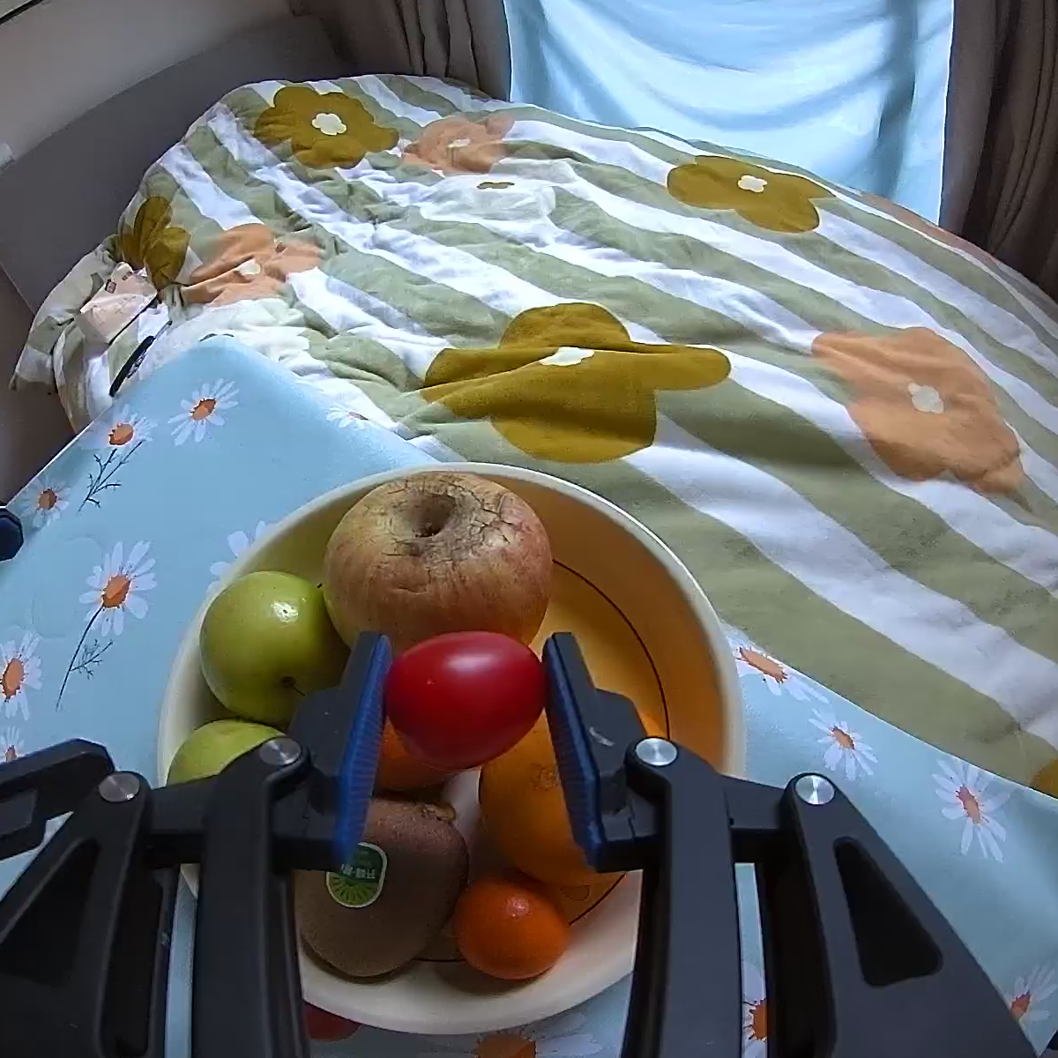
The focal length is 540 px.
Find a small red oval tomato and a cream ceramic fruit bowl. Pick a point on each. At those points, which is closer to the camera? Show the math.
Small red oval tomato: at (465, 699), depth ~ 10.5 cm
Cream ceramic fruit bowl: at (708, 662), depth ~ 15.2 cm
Compare the depths: 10.5 < 15.2
Closer: small red oval tomato
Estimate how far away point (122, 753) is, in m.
0.201
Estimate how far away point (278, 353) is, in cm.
64.3
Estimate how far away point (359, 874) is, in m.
0.125
